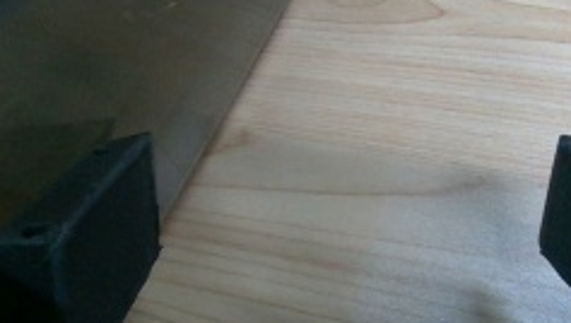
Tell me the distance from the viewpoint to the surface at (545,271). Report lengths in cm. 11.9 centimeters from the camera.
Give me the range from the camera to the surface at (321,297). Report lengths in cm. Around 12.3 centimeters.
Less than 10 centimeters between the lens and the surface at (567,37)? no
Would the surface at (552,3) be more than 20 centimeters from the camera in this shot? no
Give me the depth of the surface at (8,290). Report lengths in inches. The depth is 2.6 inches.
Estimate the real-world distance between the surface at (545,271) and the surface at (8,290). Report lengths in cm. About 10.9 centimeters, straight-line.
